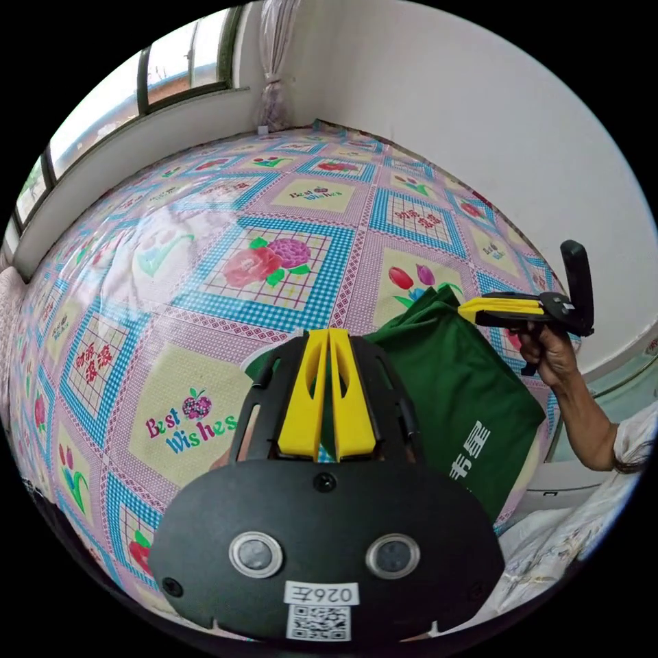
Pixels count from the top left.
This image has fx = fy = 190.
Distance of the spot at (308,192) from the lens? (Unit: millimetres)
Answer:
381 millimetres
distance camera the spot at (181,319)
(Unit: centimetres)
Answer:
22.1 centimetres
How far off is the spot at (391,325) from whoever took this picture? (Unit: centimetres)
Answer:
24.6 centimetres
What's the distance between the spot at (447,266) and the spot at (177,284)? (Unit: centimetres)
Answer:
48.3 centimetres
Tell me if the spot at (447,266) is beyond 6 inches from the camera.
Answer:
Yes
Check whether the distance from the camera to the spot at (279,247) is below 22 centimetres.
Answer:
No
